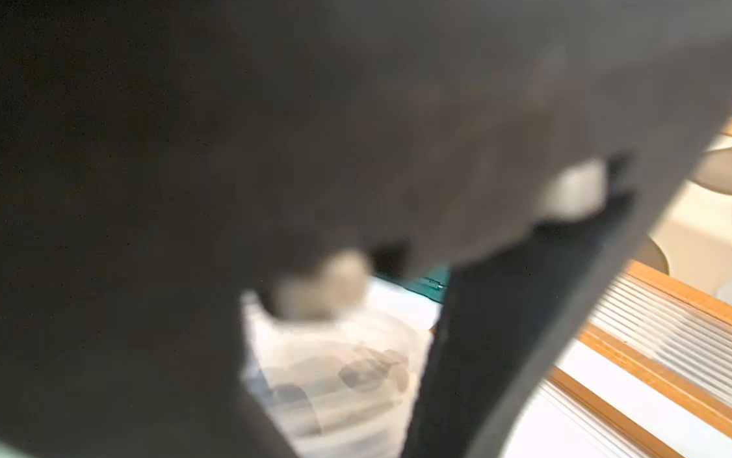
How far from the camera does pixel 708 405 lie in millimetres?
292

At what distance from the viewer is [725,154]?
55.1 cm

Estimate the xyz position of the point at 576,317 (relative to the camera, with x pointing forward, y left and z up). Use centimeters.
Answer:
(5.2, -2.2, -0.9)

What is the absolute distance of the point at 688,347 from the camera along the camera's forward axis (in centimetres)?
35.1

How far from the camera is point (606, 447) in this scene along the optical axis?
1.497 ft

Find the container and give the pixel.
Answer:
(331, 399)

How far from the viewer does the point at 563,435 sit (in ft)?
1.51

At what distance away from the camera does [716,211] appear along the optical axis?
0.56 metres

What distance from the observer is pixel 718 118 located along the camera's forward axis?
0.154ft

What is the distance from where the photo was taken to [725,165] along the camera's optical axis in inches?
21.76
